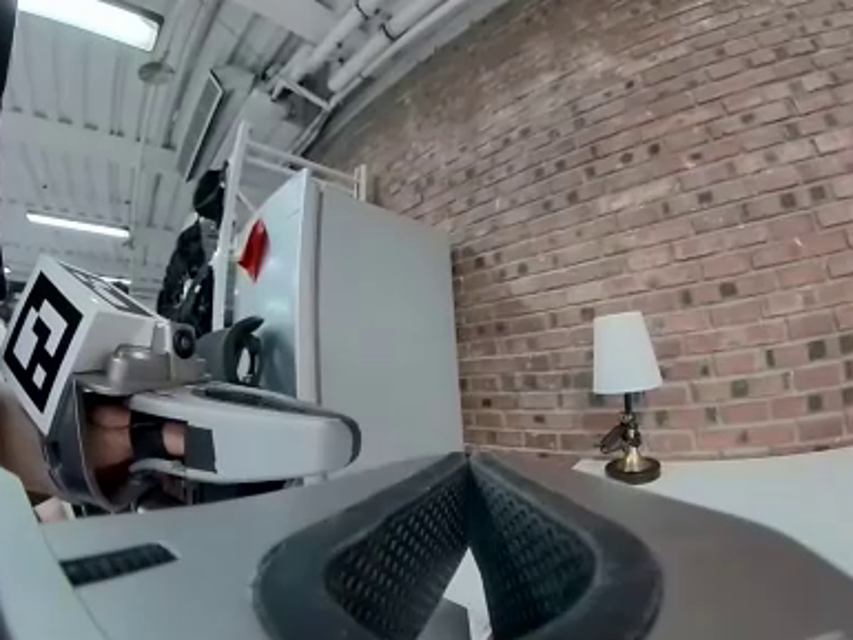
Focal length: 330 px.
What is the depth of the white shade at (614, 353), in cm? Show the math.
Physical size ≈ 13.2 cm
Endpoints: (594, 353), (652, 353)
Apparent size = 652 − 594 = 58 px
Depth = focal length × physical size / apparent size = 330 × 13.2 / 58 = 75.1 cm
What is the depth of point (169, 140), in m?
2.288
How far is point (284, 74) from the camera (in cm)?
169.1
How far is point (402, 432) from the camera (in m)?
0.862
